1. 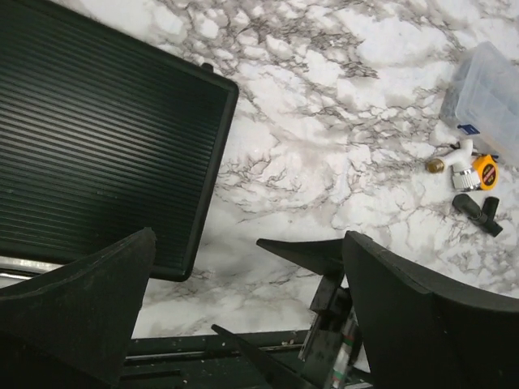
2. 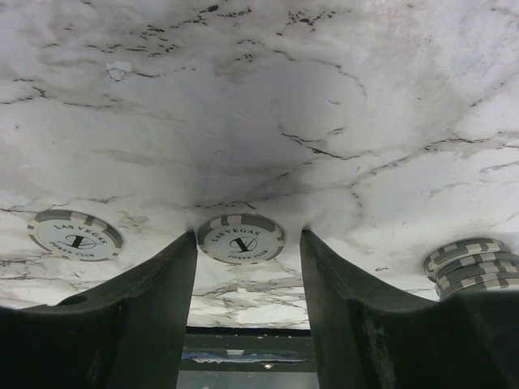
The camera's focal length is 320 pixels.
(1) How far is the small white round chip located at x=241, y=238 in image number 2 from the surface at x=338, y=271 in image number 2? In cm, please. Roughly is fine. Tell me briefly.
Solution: Roughly 6 centimeters.
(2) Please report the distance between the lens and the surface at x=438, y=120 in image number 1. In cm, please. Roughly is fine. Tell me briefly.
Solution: Roughly 53 centimeters.
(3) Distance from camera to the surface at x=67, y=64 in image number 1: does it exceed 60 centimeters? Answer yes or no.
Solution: no
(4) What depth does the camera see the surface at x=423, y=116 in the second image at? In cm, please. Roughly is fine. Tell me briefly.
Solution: Depth: 10 centimeters.
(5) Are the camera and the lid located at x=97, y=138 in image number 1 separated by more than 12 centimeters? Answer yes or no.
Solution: yes
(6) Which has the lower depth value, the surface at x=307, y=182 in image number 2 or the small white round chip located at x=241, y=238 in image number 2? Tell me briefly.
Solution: The surface at x=307, y=182 in image number 2.
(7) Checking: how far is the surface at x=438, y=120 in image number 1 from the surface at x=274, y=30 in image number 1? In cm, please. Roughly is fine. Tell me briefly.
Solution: Approximately 32 centimeters.
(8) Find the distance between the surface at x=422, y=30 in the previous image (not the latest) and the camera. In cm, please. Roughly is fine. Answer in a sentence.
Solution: The depth is 50 centimeters.
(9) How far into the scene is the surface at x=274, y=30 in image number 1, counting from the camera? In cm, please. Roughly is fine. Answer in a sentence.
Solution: That's 39 centimeters.
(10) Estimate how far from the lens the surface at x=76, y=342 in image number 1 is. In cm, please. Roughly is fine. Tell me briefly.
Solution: Around 9 centimeters.
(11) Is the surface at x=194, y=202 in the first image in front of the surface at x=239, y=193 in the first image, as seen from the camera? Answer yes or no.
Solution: yes
